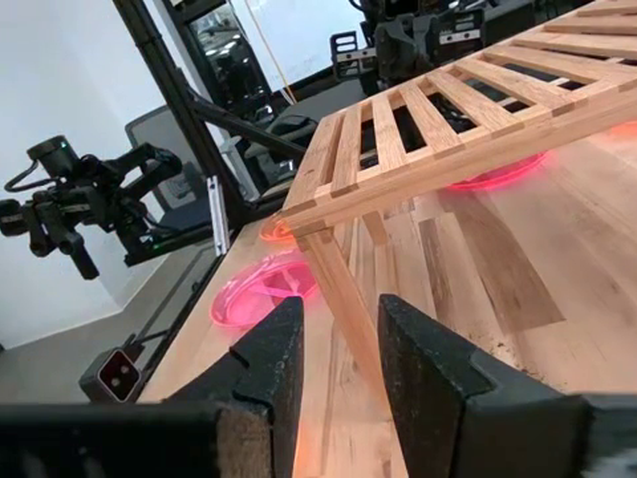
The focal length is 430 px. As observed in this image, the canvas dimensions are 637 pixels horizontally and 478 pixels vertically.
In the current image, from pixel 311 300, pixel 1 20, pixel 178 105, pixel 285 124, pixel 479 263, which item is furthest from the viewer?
pixel 1 20

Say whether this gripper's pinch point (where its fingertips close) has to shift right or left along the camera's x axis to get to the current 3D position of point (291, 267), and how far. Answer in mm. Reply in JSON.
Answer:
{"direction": "left", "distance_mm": 42}

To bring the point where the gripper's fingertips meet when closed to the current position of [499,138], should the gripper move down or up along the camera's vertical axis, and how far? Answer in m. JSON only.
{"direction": "up", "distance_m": 0.065}

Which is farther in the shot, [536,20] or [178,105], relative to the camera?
[536,20]

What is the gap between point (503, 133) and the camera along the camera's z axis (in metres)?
0.202

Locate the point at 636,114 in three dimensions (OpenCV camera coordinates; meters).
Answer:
(0.140, -0.055, 0.192)

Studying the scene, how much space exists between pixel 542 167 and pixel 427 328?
0.538 m

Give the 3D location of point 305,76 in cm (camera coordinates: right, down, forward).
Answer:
(-9.6, -121.8, 321.4)

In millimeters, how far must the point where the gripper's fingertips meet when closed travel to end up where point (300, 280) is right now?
422

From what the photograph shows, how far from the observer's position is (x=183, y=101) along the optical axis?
0.723 metres

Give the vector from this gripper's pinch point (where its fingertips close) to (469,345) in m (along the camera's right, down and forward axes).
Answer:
(0.020, 0.001, -0.032)

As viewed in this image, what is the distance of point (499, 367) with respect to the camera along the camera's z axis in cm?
6.9

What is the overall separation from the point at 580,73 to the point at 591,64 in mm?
18

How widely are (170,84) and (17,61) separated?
2450mm

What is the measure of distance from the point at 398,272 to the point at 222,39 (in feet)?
11.628

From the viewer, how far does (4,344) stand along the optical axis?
3.116 meters

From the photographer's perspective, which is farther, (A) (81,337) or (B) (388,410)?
(A) (81,337)

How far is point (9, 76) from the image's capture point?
8.065ft

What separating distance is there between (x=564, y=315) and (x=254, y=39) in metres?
3.265

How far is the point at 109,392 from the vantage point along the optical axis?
1.452 ft

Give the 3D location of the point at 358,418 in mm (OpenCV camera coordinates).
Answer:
(28, 127, 303)

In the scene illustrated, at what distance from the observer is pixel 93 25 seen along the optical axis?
253.5cm

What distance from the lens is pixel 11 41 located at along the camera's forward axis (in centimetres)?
241.7

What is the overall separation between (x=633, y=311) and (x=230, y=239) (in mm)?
623

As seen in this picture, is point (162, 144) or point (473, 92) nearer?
point (473, 92)

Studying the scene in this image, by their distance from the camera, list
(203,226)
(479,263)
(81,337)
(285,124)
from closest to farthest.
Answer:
1. (479,263)
2. (203,226)
3. (285,124)
4. (81,337)

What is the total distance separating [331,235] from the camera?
0.767 ft
